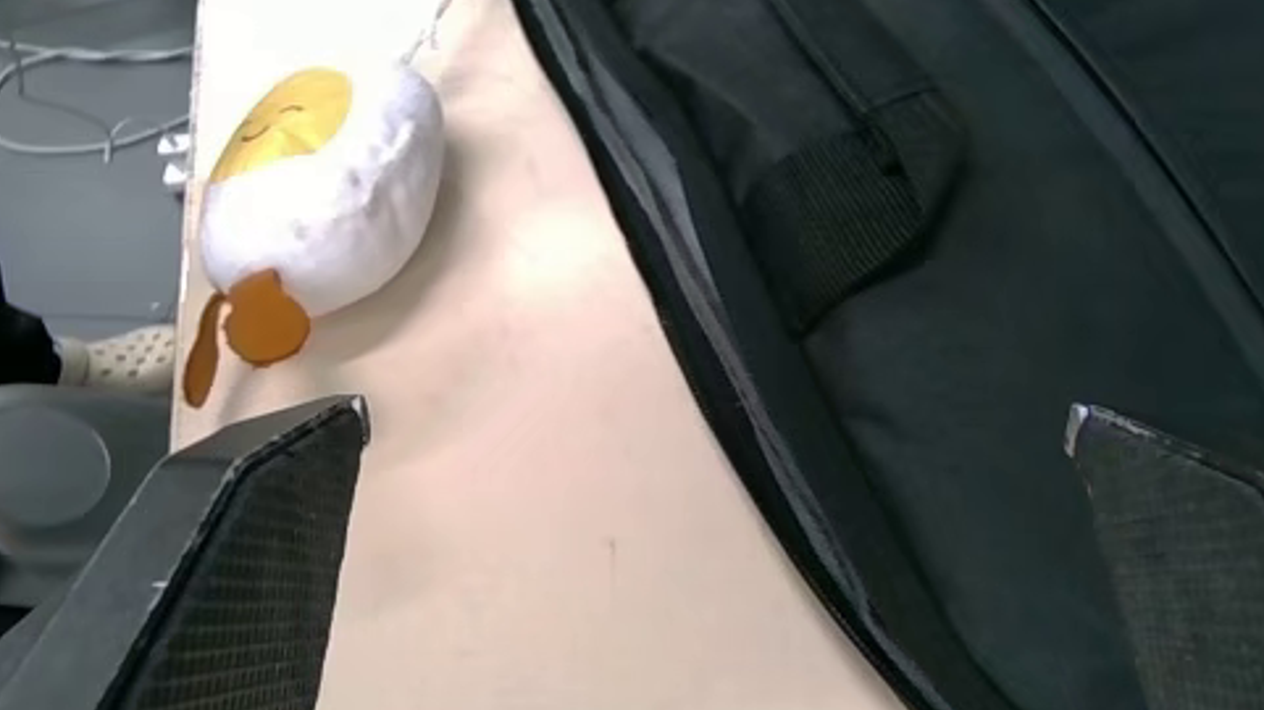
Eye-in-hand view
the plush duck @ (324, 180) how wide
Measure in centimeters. To grasp the plush duck @ (324, 180), the gripper must open about 5.3 cm.
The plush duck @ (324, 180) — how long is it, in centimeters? End to end, the plush duck @ (324, 180) spans about 8.7 cm.
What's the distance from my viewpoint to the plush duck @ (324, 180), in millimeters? The camera sees the plush duck @ (324, 180) at a depth of 264 mm.
